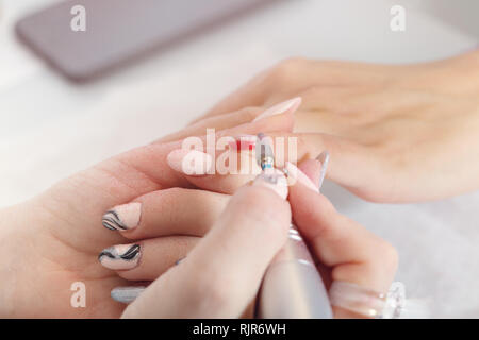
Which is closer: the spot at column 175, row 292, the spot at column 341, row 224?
the spot at column 175, row 292
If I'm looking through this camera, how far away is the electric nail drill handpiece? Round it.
about 31 cm
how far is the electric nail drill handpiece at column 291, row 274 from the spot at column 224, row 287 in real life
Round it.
about 3 cm
